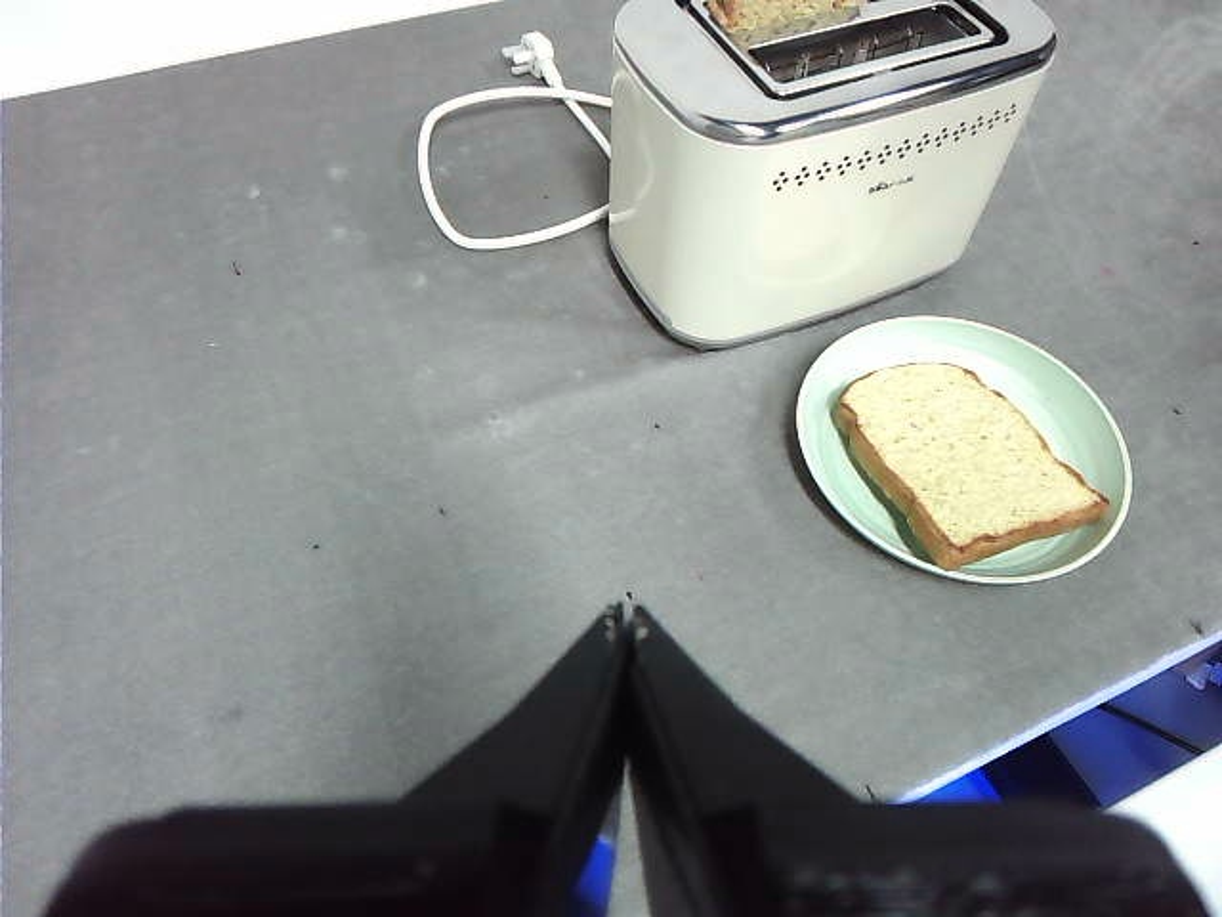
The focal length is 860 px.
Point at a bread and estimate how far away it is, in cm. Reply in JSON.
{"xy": [978, 486], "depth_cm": 50.1}
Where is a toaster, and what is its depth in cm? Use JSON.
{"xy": [799, 176], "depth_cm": 47.2}
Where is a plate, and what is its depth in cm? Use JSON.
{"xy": [1045, 390], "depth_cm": 56.2}
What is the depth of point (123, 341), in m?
0.583
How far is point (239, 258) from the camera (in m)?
0.631
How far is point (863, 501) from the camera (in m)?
0.522
